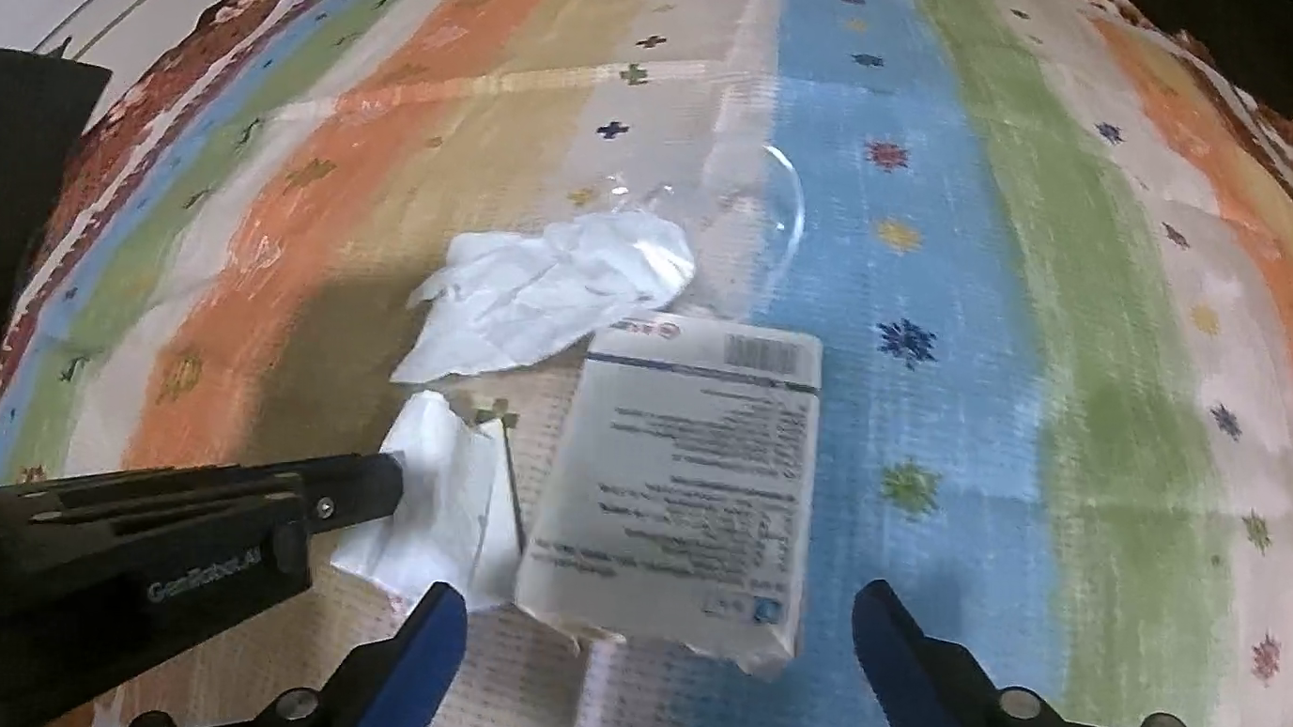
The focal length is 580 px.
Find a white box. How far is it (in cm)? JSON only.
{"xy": [691, 486], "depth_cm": 15.1}
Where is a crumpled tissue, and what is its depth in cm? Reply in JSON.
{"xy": [552, 288], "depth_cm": 20.0}
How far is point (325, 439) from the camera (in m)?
0.20
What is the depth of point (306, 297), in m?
0.24
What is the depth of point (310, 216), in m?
0.27
